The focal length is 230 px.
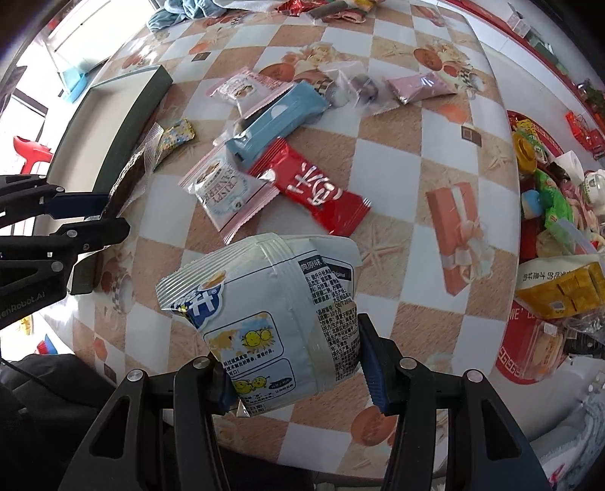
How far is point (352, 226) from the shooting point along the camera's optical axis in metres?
0.178

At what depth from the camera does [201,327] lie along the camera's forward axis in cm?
7.1

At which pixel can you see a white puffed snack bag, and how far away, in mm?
(272, 317), 79 mm

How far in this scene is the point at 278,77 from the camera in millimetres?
192

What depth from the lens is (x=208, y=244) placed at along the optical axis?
184mm

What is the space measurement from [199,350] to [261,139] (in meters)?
0.190

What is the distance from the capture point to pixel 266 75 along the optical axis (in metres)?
0.192

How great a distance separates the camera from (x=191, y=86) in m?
0.196

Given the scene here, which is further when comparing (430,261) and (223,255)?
(430,261)

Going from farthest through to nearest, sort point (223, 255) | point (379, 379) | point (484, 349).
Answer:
point (484, 349), point (223, 255), point (379, 379)

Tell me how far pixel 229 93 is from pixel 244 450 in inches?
14.48

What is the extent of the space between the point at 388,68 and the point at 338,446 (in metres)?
0.409

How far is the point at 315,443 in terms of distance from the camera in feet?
0.561

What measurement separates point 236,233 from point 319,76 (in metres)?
0.185

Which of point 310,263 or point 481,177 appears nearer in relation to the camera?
point 310,263

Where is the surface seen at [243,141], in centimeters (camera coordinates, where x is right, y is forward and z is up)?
(-5.2, 17.8, 10.0)

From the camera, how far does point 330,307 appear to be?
8.7cm

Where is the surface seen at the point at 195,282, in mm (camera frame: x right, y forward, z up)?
(-44, 86, -10)
